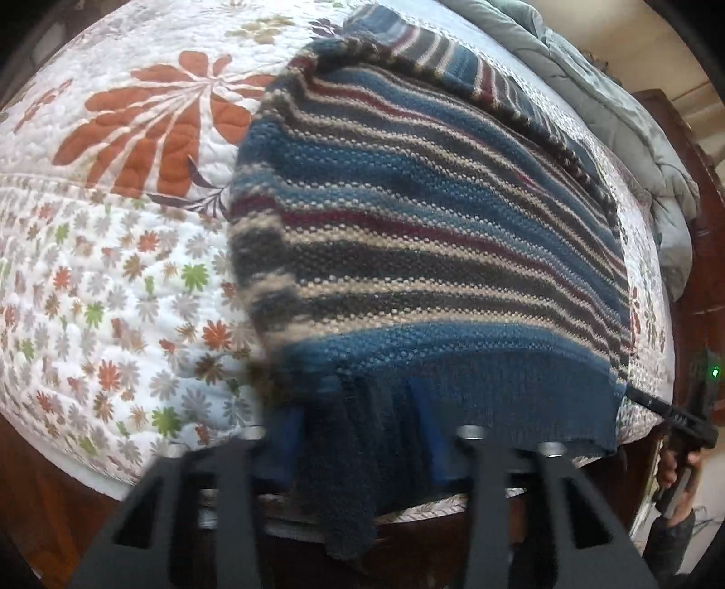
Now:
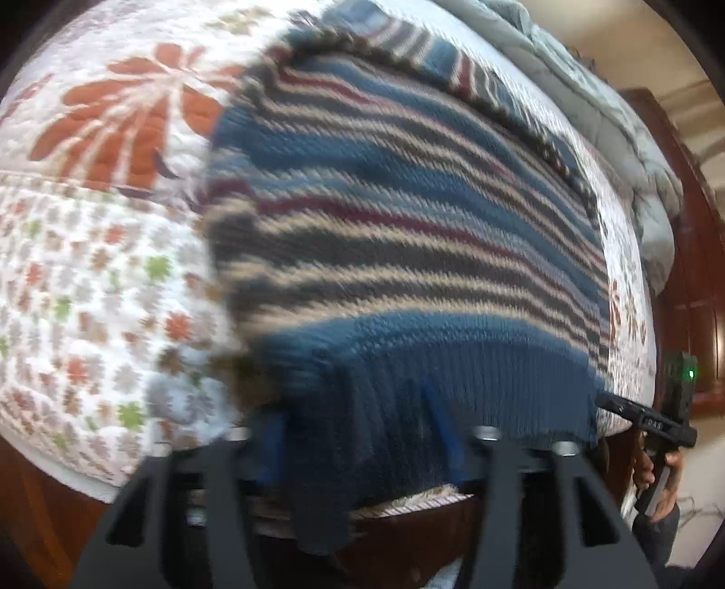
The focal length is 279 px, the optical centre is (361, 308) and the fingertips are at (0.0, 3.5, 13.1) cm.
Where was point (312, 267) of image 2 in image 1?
[342, 278]
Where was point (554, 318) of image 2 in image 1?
[577, 327]
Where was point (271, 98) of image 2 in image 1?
[299, 108]
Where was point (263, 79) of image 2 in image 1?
[291, 89]
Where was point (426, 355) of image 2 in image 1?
[456, 365]
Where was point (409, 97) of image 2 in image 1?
[434, 107]
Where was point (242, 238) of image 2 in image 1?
[266, 251]
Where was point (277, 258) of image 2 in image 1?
[304, 270]
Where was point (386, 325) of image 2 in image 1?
[419, 335]
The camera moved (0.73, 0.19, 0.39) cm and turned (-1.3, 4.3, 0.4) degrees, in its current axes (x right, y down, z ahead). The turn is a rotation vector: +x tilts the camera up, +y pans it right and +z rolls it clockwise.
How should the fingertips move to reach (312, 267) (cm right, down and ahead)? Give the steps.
Match in image 1: (342, 278)
Lens distortion: small
With the camera's turn undone = (342, 278) rotated by (1.3, -4.3, -0.4) degrees = (321, 272)
Parallax in x = 321 - 312 = 9 px, too small to triangulate
Depth by eye ≈ 12.8 cm
Right of the camera = (x - centre x) * depth / focal length = (312 - 361) * 12.8 / 279 = -2.2 cm
Down from the camera = (y - centre y) * depth / focal length = (267 - 308) * 12.8 / 279 = -1.9 cm
Offset = (right, down, depth) - fingertips = (-2.2, -1.9, 12.8) - (0.0, 3.5, 13.1) = (-2.2, -5.4, -0.3) cm
Between the fingers? no
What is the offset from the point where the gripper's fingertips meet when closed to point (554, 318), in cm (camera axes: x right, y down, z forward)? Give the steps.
Match in image 1: (577, 327)
Lens distortion: too large to triangulate
Depth by eye ≈ 22.3 cm
Right of the camera ≈ 18.7 cm
Down from the camera ≈ 1.0 cm
Offset = (right, down, depth) - fingertips = (18.7, 1.0, 22.3) - (0.0, 3.5, 13.1) = (18.7, -2.5, 9.2) cm
Between the fingers? no
